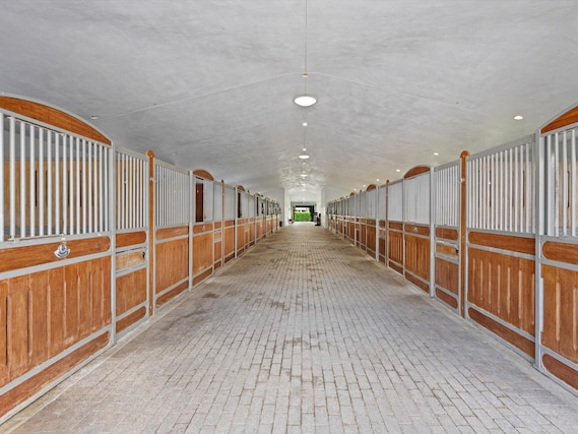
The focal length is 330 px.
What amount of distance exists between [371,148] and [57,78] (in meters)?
9.74

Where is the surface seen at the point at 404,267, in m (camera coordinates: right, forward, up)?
(2.15, 5.99, -0.94)

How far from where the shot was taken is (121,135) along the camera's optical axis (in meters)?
9.26

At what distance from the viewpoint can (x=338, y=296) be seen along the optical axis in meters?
4.83

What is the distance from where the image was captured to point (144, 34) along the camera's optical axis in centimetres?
448

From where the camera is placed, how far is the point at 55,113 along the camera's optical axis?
8.04 ft

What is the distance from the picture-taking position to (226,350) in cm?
294

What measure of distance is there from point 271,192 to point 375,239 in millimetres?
23073

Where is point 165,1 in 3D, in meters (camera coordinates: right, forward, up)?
(-1.41, 3.77, 2.45)

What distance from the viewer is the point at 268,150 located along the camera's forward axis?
13.6m

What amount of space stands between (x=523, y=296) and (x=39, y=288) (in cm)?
375

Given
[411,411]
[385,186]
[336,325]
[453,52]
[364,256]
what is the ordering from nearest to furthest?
1. [411,411]
2. [336,325]
3. [453,52]
4. [385,186]
5. [364,256]

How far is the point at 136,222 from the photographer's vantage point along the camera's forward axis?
3680 mm

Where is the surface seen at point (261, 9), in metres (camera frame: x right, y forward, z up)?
(-0.33, 3.99, 2.52)

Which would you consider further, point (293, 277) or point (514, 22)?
point (293, 277)

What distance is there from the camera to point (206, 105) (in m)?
7.64

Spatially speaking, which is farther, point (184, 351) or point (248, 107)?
point (248, 107)

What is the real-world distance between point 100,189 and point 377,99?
615cm

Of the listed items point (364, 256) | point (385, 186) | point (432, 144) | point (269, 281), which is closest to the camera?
point (269, 281)

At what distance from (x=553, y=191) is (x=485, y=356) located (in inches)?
58.0

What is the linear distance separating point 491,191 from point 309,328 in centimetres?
242

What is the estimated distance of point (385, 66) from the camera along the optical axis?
18.3 feet

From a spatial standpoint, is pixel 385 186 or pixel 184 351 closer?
pixel 184 351
